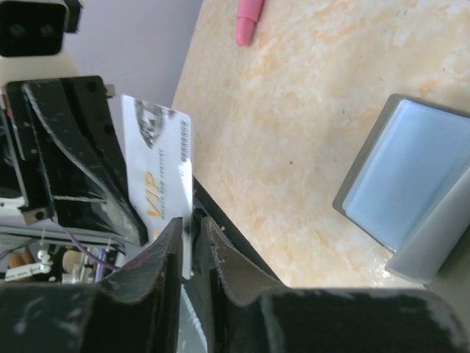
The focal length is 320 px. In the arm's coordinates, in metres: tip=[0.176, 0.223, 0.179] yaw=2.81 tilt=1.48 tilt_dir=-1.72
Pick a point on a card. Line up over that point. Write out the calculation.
Card: at (158, 126)
Spot straight below the gripper: (192, 222)
Gap right in the image ≈ 0.015 m (measured in the arm's xy plane; from this camera angle, the point appears left of the landing spot)
Gap up in the image ≈ 0.036 m
Image right, in the arm's axes = (cos(yaw), sin(yaw)) = (cos(2.81), sin(2.81)) = (-0.946, 0.326)
Image up, in the arm's axes = (-sin(yaw), cos(yaw)) = (-0.326, -0.946)
Move = gap right × image right + gap up × image up = 0.015 × (-0.946, 0.326) + 0.036 × (-0.326, -0.946) = (-0.026, -0.029) m
New position = tip + move = (0.176, 0.223) + (-0.026, -0.029) = (0.150, 0.194) m
Distance to move = √((-0.026)² + (-0.029)²) = 0.039 m
Lined up to begin with (within 0.02 m)? 0.039 ≥ 0.02, so no
